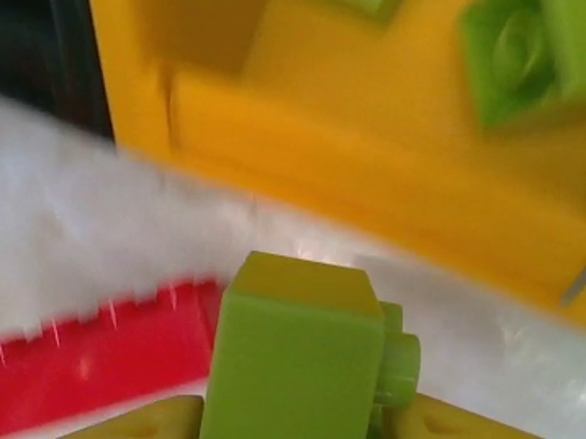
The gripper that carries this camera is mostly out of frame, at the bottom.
[request] How far is the yellow-green brick from the tool's pointing line, up or down, in the wrist camera image?
[reply] Up 1.6 cm.
[request] For the TCP to reach the orange-yellow bin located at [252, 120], what translation is needed in the TCP frame?
[reply] Left 0.7 cm / up 2.6 cm / forward 5.8 cm.
